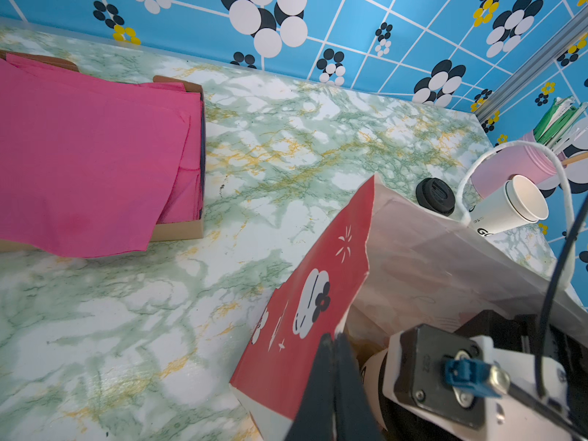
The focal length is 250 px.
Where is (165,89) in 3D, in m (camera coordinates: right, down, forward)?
(-0.180, -0.178, 0.377)

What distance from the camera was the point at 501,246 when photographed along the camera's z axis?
19.86 inches

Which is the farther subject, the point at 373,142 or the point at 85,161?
the point at 373,142

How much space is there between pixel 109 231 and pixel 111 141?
0.371ft

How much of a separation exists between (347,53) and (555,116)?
1.483 ft

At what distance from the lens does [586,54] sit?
485mm

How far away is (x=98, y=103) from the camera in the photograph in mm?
346

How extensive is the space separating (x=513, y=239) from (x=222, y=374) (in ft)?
2.156

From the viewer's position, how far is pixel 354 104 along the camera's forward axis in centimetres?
55.5

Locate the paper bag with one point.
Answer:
(319, 290)

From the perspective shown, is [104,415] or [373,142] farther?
[373,142]

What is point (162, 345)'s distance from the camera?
30.3cm

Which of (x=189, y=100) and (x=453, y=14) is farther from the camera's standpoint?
(x=453, y=14)

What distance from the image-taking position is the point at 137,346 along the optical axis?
299 mm

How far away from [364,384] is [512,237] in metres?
0.533

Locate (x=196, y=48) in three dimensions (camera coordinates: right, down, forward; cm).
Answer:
(-18.5, -31.2, 49.3)

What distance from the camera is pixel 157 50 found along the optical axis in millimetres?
464

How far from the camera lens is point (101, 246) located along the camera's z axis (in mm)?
282
